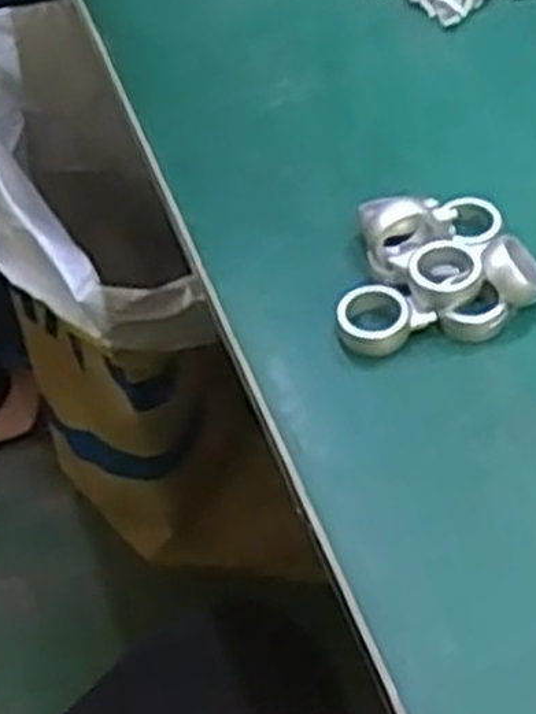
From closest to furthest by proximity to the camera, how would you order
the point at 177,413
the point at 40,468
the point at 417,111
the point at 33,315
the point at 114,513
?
1. the point at 417,111
2. the point at 177,413
3. the point at 33,315
4. the point at 114,513
5. the point at 40,468

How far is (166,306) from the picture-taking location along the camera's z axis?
0.715 meters

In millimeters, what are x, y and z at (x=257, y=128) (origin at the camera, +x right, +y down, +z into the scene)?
(-4, -100, 470)

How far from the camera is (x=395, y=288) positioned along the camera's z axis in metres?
0.387

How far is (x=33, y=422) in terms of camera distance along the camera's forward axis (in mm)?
1271

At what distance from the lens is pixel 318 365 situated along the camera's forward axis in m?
0.378

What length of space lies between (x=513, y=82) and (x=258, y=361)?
0.187 metres

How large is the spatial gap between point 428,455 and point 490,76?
21.1cm

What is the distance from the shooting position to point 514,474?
1.121 ft

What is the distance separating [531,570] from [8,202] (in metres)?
0.540

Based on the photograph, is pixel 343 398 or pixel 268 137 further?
pixel 268 137

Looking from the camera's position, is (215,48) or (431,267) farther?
(215,48)

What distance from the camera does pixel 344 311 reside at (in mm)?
381

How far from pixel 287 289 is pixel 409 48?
0.532 ft

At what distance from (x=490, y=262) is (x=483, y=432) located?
0.206ft

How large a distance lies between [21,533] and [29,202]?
543 mm

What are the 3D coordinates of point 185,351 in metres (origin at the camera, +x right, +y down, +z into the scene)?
(-0.056, -0.004, 0.755)

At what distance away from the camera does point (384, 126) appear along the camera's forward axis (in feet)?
1.496

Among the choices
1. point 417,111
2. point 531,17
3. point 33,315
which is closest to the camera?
point 417,111

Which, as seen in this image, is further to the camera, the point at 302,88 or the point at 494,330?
the point at 302,88

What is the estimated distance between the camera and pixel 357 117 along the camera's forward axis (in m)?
0.465

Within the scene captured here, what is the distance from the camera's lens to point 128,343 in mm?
736

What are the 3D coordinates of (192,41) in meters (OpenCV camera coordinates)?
(-0.036, -0.152, 0.521)
